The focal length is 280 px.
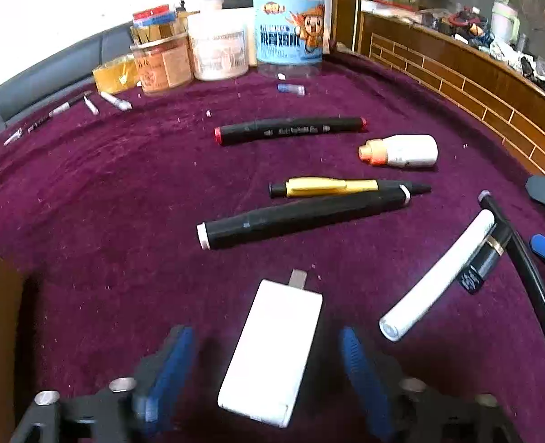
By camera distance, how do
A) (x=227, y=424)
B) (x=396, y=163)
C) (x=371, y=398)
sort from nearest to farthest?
(x=371, y=398), (x=227, y=424), (x=396, y=163)

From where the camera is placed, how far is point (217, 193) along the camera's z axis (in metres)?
0.197

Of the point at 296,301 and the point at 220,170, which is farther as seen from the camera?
the point at 220,170

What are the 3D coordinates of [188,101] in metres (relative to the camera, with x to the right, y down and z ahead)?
(-0.104, -0.155, 0.317)

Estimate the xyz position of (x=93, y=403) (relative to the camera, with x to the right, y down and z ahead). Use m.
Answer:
(-0.052, 0.051, 0.055)

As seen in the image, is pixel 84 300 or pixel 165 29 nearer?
pixel 84 300

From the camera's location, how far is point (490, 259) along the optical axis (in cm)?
13.9

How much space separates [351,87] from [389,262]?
28.5cm

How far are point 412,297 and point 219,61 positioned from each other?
376mm

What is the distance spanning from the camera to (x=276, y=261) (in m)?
0.158

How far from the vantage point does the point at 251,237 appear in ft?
0.539

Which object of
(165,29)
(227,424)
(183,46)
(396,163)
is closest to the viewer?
(227,424)

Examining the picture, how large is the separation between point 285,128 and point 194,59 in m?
0.222

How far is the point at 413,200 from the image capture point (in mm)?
197

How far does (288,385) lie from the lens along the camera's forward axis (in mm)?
87

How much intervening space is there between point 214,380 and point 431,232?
16.9cm

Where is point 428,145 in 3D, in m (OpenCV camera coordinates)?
(0.133, -0.069, 0.207)

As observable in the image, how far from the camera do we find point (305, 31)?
30.8cm

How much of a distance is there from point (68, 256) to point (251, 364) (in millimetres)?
158

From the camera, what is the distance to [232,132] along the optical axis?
0.235m

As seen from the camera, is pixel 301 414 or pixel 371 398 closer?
pixel 371 398

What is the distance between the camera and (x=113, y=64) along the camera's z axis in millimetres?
372

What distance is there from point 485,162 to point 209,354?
0.338 metres
